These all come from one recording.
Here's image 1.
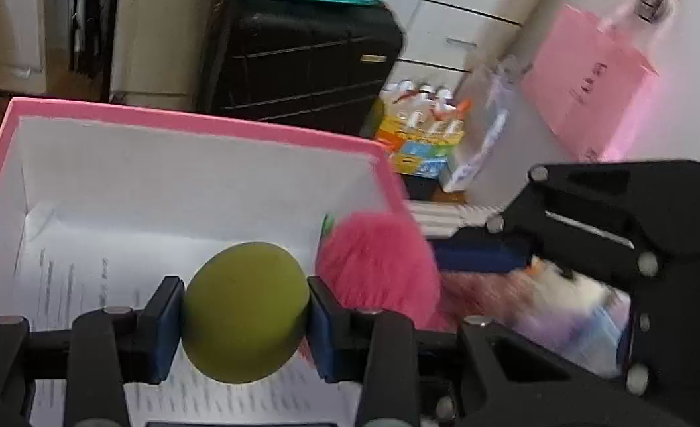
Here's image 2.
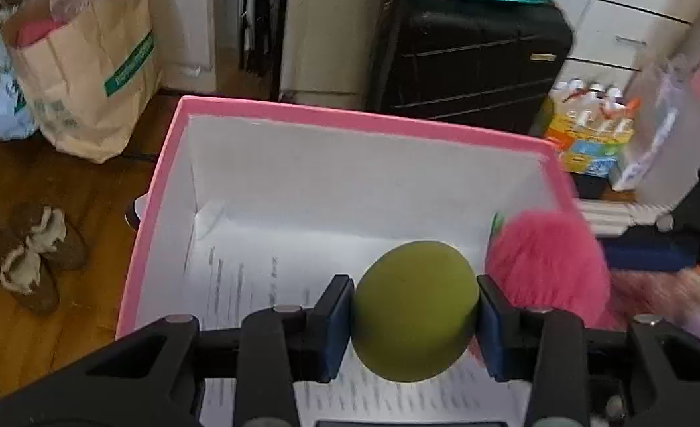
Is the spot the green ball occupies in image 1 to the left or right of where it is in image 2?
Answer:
Left
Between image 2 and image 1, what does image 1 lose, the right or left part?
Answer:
Left
